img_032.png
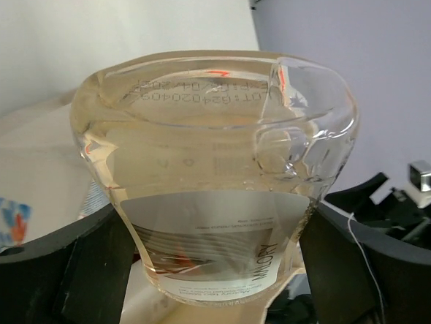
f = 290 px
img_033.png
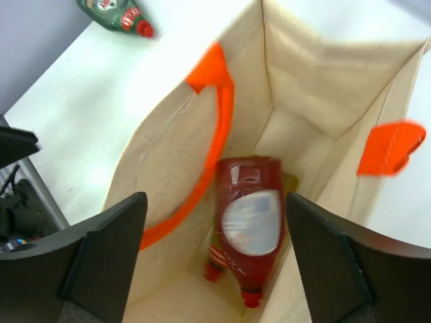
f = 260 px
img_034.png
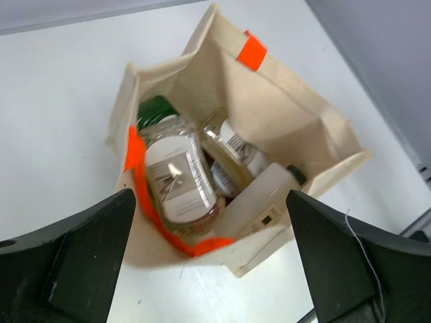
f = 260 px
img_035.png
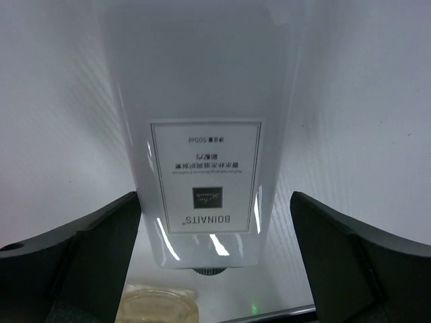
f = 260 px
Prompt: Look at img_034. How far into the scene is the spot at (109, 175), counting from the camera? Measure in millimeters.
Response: 447 millimetres or so.

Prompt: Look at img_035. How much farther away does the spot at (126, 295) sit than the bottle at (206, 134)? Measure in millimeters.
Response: 154 millimetres more distance.

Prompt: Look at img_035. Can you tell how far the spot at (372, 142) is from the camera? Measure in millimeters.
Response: Its depth is about 174 millimetres.

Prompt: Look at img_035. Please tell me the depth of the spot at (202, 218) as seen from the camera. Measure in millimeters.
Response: It's roughly 145 millimetres from the lens.

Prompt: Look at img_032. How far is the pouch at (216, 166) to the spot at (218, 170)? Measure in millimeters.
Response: The distance is about 2 millimetres.

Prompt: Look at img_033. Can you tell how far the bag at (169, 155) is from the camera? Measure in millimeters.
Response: The camera is 256 millimetres from the bag at (169, 155).

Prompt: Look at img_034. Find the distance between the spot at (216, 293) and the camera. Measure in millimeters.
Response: About 439 millimetres from the camera.

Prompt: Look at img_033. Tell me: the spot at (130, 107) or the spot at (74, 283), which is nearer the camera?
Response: Closer: the spot at (74, 283)

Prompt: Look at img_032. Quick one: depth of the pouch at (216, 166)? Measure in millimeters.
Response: The depth is 98 millimetres.

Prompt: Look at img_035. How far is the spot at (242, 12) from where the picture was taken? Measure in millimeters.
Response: Maybe 89 millimetres.

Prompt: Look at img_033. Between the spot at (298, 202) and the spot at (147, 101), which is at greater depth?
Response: I think the spot at (147, 101).

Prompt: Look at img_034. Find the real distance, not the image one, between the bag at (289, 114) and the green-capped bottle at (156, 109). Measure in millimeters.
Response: Around 201 millimetres.

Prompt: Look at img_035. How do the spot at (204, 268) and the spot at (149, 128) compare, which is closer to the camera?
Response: Looks like the spot at (149, 128).

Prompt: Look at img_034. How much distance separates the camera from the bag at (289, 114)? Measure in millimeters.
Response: Roughly 360 millimetres.

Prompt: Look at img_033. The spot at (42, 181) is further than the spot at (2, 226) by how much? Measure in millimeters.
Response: Something like 130 millimetres.

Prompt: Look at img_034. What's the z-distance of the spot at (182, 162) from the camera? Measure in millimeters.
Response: Roughly 346 millimetres.

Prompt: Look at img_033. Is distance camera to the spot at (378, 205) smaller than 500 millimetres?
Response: yes

